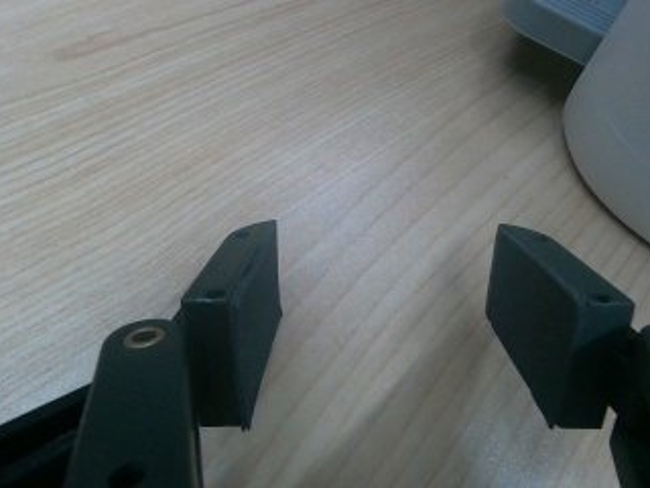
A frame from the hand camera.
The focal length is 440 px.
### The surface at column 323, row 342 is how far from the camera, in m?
0.107m

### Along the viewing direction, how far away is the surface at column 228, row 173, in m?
0.128m

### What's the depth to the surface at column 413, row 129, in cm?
14.4cm

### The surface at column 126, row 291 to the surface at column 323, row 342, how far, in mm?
49mm

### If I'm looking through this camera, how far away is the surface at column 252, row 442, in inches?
3.7in

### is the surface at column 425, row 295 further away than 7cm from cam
yep

